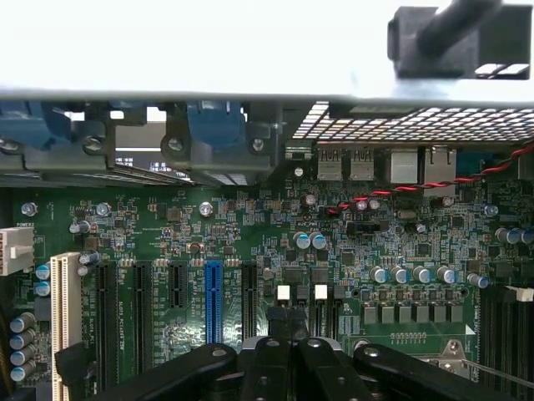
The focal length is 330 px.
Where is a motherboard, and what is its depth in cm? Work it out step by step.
Location: (184, 269)
Edge pixels: (17, 292), (509, 274)
Apparent size = sqrt((509 - 17)^2 + (292 - 274)^2) = 492 px
Actual size ≈ 29.1 cm
Depth = focal length * actual size / apparent size = 330 * 29.1 / 492 = 19.5 cm
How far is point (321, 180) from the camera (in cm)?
19.4
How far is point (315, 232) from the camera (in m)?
0.194
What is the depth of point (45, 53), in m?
0.041
